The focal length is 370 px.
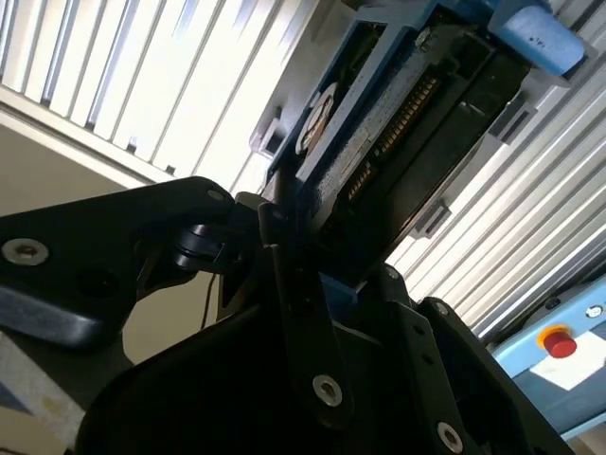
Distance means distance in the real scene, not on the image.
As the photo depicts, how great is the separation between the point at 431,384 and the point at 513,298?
0.436 meters

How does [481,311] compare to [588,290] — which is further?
[481,311]

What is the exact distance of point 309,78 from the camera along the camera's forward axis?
31.8 cm

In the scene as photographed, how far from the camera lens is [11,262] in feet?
0.198

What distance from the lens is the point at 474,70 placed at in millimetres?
90

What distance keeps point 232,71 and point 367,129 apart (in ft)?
0.822

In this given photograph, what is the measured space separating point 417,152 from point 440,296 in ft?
1.254

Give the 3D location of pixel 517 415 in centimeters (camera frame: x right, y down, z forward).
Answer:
(4.7, 4.1, 8.2)

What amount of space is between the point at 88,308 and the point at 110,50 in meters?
0.329

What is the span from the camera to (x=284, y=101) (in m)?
0.329

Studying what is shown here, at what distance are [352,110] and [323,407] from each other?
0.309 ft

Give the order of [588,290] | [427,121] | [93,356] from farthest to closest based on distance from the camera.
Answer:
[588,290]
[427,121]
[93,356]

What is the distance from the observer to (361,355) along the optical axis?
0.276 ft

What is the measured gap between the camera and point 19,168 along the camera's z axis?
365 millimetres

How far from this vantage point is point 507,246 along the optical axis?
16.15 inches

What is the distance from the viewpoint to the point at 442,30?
9.7 centimetres

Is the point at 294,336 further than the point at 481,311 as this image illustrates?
No

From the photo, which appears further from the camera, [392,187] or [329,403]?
[392,187]

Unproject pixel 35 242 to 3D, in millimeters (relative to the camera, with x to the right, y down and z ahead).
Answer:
(-48, 2, 66)

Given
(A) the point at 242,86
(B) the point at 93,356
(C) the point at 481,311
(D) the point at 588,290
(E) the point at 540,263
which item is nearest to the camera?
(B) the point at 93,356

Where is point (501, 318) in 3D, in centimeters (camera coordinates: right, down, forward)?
(24.5, 10.9, 46.0)

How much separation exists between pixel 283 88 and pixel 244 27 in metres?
0.057

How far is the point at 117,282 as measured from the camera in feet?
0.221
